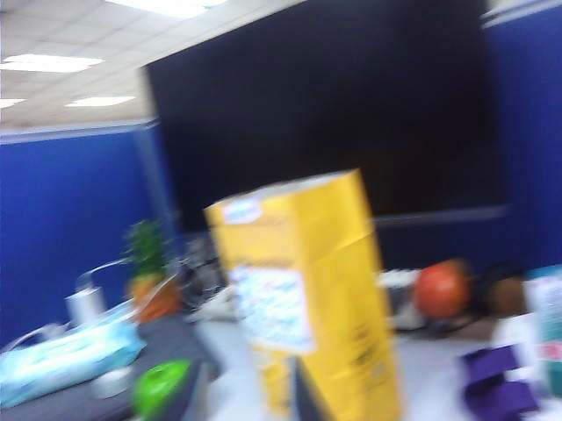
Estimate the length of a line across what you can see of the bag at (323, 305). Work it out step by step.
Physical size ≈ 16.7 cm
Endpoints: (243, 326), (381, 291)
Size in pixels = √((381 - 243)² + (326 - 291)²) = 142 px
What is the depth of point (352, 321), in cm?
40.8
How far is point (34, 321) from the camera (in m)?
0.831
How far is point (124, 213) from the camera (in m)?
0.994
